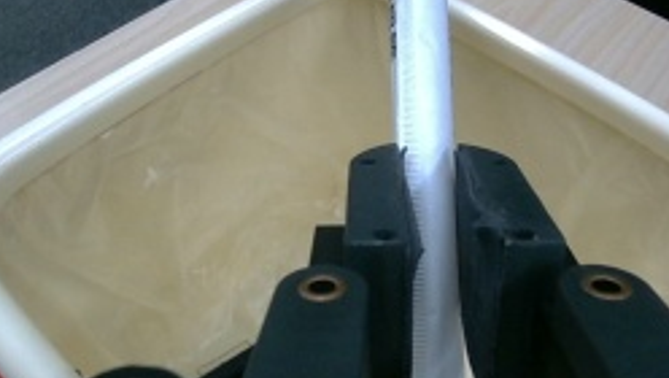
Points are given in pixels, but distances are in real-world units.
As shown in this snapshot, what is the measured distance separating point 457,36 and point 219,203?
0.104 metres

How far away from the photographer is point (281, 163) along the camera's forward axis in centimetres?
23.5

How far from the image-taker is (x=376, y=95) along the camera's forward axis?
23.4 cm

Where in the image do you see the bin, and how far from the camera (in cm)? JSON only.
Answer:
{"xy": [14, 168], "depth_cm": 13.7}

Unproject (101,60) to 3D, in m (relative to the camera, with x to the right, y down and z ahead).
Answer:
(-0.144, -0.080, 0.371)

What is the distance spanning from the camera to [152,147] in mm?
173

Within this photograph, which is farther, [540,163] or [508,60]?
[540,163]

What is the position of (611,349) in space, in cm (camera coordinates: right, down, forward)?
(2.9, 1.7, 5.9)

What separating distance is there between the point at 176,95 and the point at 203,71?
0.41 inches

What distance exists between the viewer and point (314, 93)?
0.219m

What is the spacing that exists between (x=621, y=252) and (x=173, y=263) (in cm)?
15.8

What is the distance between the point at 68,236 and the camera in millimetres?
166

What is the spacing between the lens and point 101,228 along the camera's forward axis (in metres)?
0.176

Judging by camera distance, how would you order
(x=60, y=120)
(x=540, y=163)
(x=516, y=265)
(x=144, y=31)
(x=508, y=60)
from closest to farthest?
(x=516, y=265)
(x=60, y=120)
(x=508, y=60)
(x=540, y=163)
(x=144, y=31)

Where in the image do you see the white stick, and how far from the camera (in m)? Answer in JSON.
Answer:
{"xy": [424, 36], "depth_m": 0.123}

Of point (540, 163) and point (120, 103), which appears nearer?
point (120, 103)

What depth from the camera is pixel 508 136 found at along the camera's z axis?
201mm

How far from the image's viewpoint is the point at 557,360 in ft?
0.238

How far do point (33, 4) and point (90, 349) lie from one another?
4.619ft
